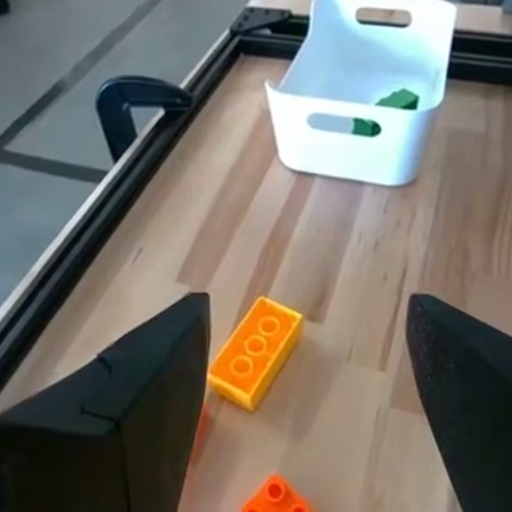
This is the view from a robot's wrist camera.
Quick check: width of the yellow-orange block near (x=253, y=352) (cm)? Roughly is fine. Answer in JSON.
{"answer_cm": 4}
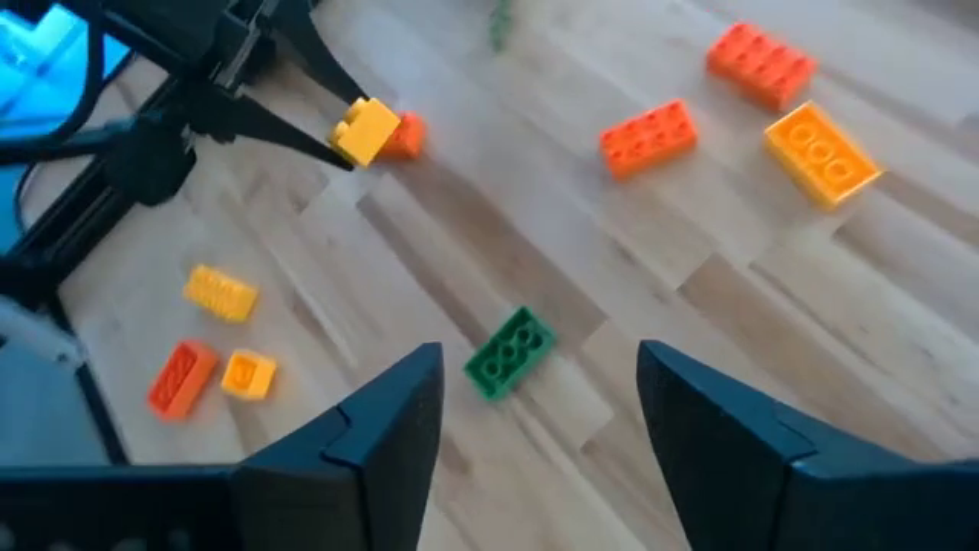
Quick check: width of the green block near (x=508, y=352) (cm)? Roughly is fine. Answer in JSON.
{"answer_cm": 4}
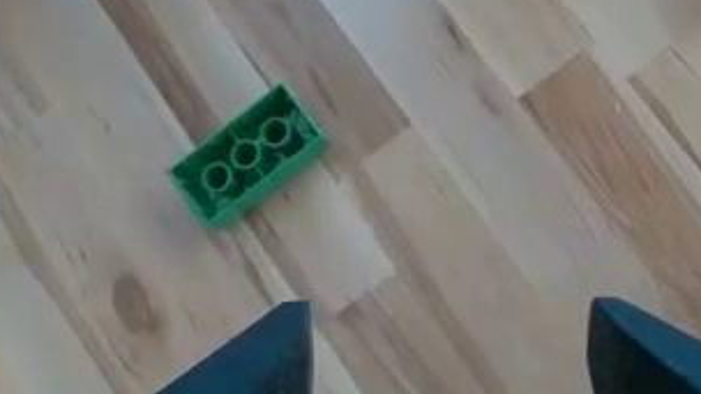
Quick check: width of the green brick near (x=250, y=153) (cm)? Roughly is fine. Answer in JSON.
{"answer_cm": 4}
